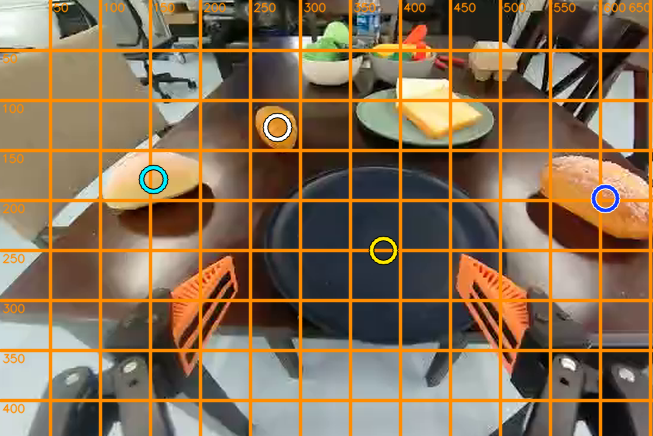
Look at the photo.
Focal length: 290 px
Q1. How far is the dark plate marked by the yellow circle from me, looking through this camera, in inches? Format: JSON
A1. {"estimate_in": 12}

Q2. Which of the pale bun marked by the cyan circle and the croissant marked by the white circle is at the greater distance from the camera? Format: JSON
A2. {"estimate": "croissant"}

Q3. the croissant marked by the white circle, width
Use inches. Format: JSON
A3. {"estimate_in": 3}

